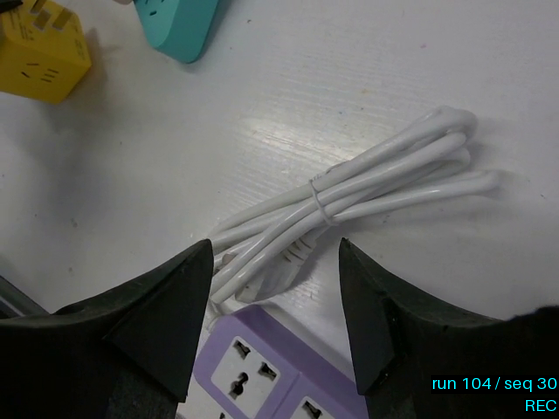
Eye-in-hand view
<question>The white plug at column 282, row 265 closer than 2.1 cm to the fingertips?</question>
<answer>no</answer>
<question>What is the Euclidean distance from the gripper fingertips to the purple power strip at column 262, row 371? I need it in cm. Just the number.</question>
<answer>8.4</answer>
